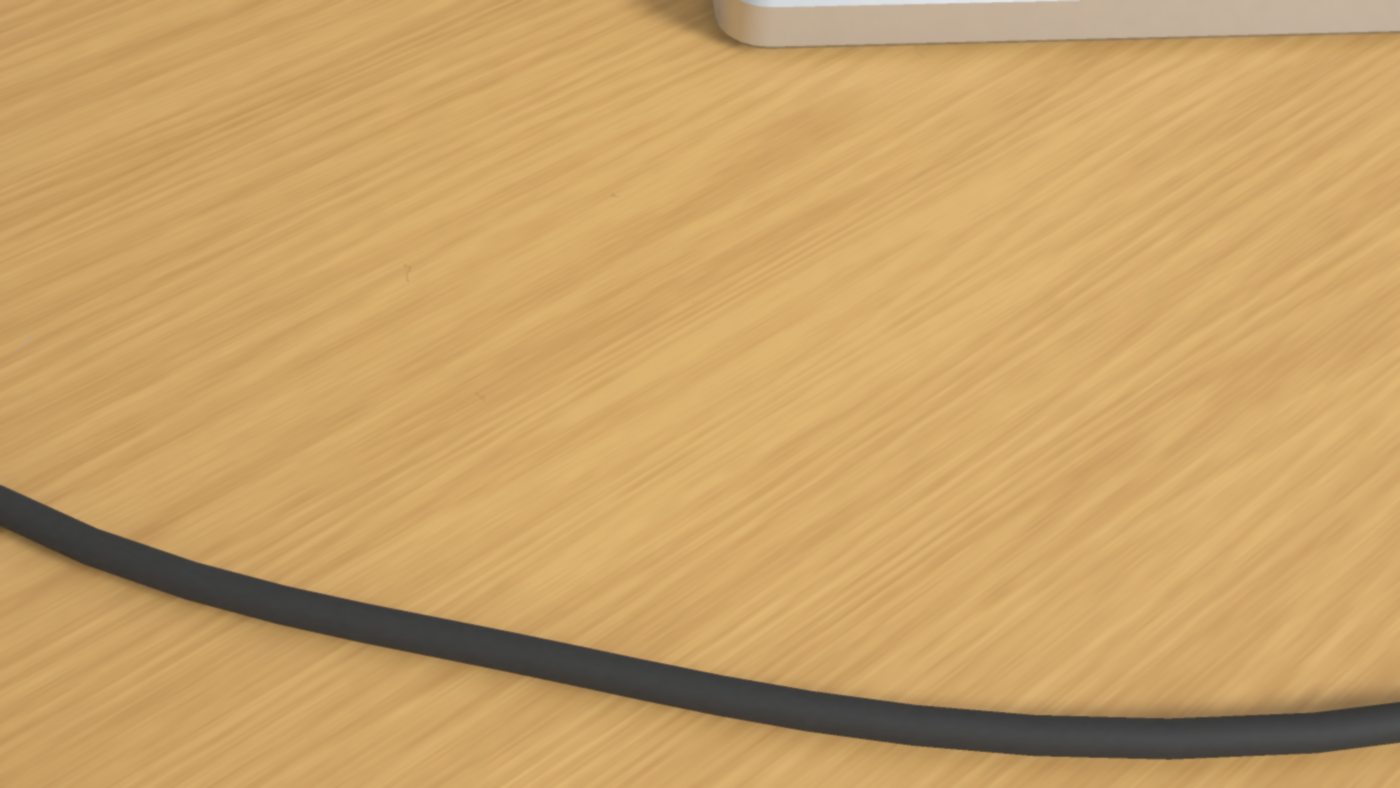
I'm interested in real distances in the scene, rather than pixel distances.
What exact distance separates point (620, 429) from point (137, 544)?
0.209 ft

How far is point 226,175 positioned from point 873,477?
112 millimetres

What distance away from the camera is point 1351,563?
21.1 centimetres

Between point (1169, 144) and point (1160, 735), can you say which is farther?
point (1169, 144)

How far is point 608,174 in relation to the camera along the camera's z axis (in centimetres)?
25.5

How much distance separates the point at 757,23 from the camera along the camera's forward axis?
272mm

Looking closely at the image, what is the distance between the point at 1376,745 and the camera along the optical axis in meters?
0.191

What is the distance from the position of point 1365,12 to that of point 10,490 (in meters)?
0.230

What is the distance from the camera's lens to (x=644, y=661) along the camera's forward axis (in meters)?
0.192

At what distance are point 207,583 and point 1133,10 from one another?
0.586 feet

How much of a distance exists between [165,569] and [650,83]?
118mm

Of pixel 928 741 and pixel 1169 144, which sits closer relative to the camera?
pixel 928 741

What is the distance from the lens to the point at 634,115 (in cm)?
26.5

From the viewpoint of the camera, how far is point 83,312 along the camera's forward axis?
0.231 meters

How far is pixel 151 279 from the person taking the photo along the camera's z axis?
23.6 centimetres

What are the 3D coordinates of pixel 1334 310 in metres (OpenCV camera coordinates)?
(0.094, -0.012, 0.241)

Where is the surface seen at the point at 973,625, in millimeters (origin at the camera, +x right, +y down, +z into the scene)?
(34, 29, 202)

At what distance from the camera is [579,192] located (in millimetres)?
252

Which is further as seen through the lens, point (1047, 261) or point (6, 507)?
point (1047, 261)

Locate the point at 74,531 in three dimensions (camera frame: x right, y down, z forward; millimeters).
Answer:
(-77, 17, 201)
